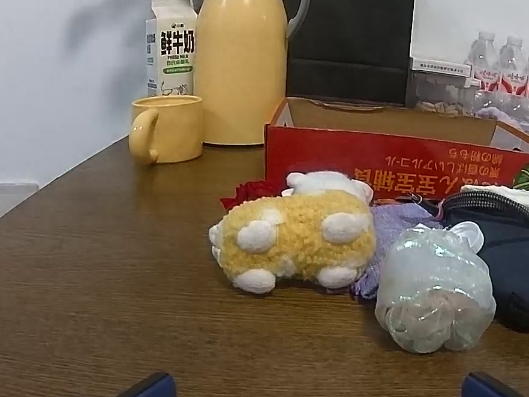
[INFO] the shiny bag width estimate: 6.0 centimeters
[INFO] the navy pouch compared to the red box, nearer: the navy pouch
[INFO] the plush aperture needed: 10.4 centimeters
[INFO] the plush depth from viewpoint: 26.5 centimeters
